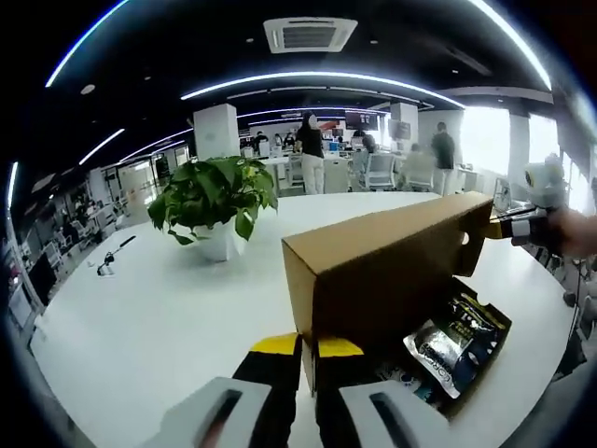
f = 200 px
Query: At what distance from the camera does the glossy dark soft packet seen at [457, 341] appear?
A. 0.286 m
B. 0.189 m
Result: B
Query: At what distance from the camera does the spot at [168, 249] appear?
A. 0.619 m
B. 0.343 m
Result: A
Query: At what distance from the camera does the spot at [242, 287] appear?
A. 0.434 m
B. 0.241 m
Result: A
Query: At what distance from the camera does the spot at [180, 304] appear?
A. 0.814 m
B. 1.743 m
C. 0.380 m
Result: C
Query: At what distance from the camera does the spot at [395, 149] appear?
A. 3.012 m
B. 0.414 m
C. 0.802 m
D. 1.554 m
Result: A
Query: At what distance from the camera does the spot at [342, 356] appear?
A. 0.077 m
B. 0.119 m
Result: A
